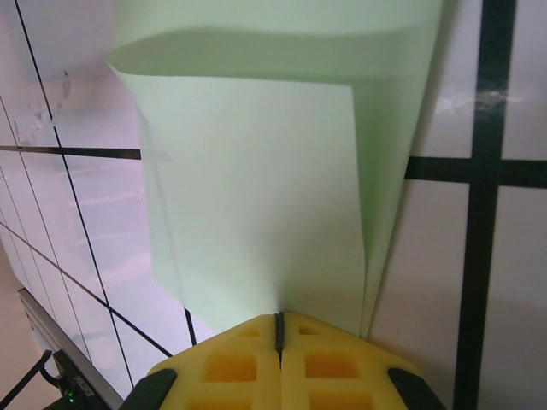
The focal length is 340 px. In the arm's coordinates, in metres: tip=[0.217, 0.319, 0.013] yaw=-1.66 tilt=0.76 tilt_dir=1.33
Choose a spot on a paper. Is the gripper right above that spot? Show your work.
Paper: pixel (256, 196)
Spot straight below the gripper: (287, 328)
Gap right in the picture ≈ -0.008 m
Gap up in the picture ≈ 0.038 m
Picture right, in the arm's axes = (cos(yaw), sin(yaw)) = (cos(-1.66), sin(-1.66)) = (-0.089, -0.996)
Picture up, in the arm's axes = (-sin(yaw), cos(yaw)) = (0.996, -0.089)
Move = gap right × picture right + gap up × picture up = -0.008 × (-0.089, -0.996) + 0.038 × (0.996, -0.089) = (0.039, 0.005) m
New position = tip + move = (0.217, 0.319) + (0.039, 0.005) = (0.256, 0.324) m
Distance to move = √(0.039² + 0.005²) = 0.039 m
Lined up (within 0.02 m)? 0.039 ≥ 0.02, so no
